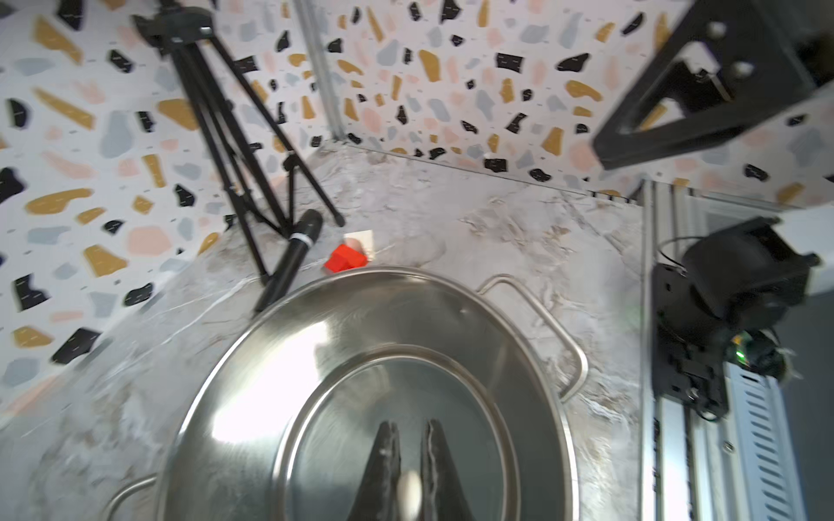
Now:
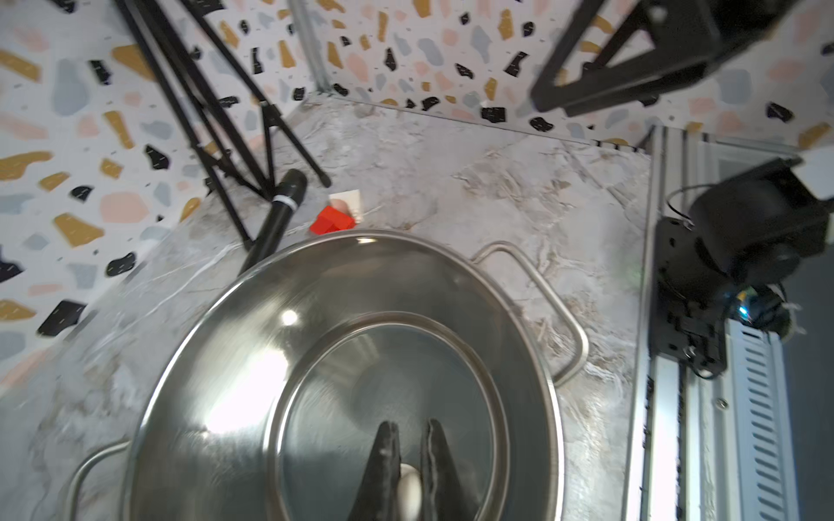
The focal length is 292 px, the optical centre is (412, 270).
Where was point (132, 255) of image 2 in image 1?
[150, 286]
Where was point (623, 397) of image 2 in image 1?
[630, 439]
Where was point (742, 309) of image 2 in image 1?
[739, 353]
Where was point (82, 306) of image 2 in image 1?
[97, 334]
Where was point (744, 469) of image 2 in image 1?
[755, 515]
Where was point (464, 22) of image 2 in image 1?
[470, 87]
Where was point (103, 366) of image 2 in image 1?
[113, 395]
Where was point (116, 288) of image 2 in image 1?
[131, 317]
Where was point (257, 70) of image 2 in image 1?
[281, 121]
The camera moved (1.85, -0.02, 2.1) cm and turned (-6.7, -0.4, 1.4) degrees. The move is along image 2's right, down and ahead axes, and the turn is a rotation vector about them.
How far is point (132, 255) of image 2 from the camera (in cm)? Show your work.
In image 1: (150, 286)
Lens distortion: small
Corrected for the turn = (150, 286) rotated by (6.7, 0.4, -1.4) degrees = (154, 258)
Parallax in x = 154 − 132 = 22 px
Pixels from centre = 154 − 412 = -258 px
Depth = (focal length × move right − pixels from centre × move ahead) ÷ parallax = (292 × 1.85 − (-258) × 2.1) ÷ 22 = (540.2 − (-541.8)) ÷ 22 = 1082 ÷ 22 = 49.2 cm
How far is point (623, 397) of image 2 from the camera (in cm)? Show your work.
In image 1: (630, 439)
Lens distortion: small, but non-square pixels can throw off triangulation
Estimated depth ≈ 32.0 cm
